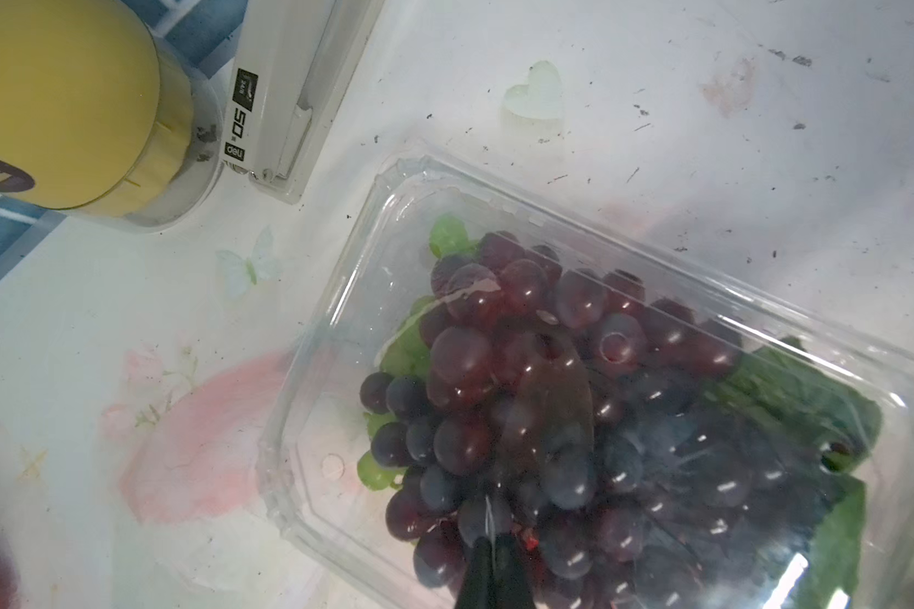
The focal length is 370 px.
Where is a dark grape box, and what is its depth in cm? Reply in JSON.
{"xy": [700, 447], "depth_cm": 11.4}
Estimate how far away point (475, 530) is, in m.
0.118
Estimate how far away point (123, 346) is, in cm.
23.2
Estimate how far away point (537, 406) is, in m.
0.123
